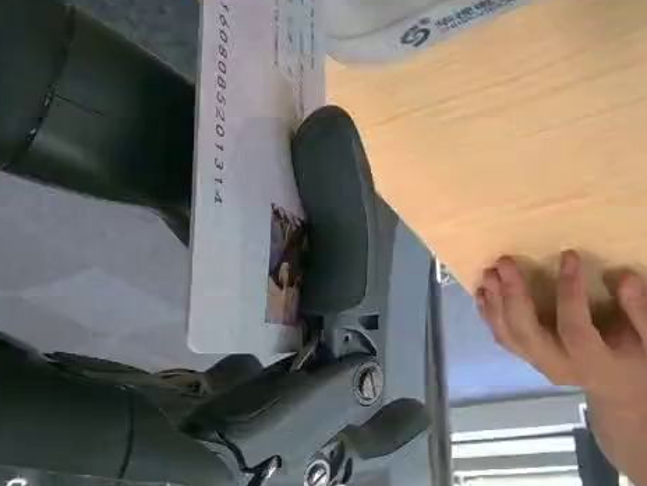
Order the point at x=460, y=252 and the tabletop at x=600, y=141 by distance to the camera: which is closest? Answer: The tabletop at x=600, y=141
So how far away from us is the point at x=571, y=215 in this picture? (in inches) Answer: 13.0 inches
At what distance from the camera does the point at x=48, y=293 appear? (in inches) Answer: 88.6 inches
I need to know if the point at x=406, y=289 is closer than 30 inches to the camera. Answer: No
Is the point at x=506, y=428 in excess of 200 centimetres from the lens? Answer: Yes
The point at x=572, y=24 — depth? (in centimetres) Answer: 21.7 centimetres
